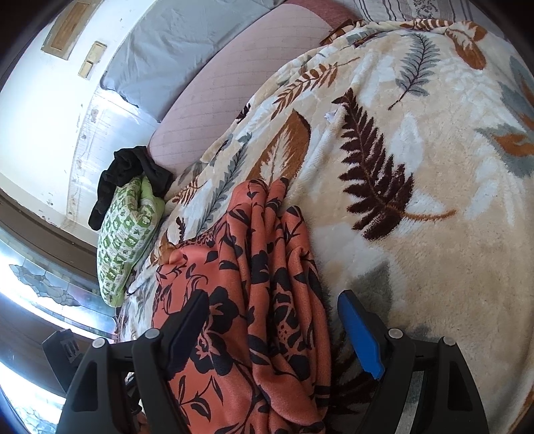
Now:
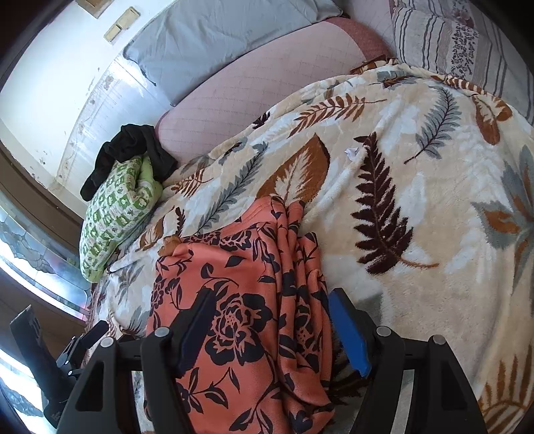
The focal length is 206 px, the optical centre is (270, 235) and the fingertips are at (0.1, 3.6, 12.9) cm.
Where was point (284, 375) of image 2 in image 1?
[258, 387]
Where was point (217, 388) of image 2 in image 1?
[202, 398]
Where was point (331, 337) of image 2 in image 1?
[327, 329]
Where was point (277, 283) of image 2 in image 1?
[241, 269]
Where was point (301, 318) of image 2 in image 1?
[281, 309]
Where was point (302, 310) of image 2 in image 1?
[281, 299]
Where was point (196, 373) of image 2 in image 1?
[184, 382]
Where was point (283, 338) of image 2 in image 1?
[251, 340]
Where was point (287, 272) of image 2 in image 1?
[257, 254]
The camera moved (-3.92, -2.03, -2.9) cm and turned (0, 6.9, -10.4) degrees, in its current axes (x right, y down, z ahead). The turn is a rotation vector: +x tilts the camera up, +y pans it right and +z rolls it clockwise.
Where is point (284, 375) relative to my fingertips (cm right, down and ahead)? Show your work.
Same point in image 1: (258, 387)
Lens distortion: too large to triangulate
Estimated depth ≈ 11.2 cm
Right of the camera ≈ 0.9 cm
Down from the camera ≈ 9.2 cm
From the fingertips = (right, down, depth) - fingertips = (0.9, 9.2, 11.2) - (0.1, 3.6, 12.9) = (0.8, 5.6, -1.7) cm
Between the fingers? no
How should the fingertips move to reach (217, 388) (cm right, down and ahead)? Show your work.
Same point in image 1: (202, 398)
Lens distortion: too large to triangulate
Estimated depth ≈ 12.9 cm
Right of the camera ≈ -4.3 cm
Down from the camera ≈ 12.5 cm
From the fingertips = (right, down, depth) - fingertips = (-4.3, 12.5, 12.9) - (0.1, 3.6, 12.9) = (-4.4, 8.9, 0.0) cm
Between the fingers? no
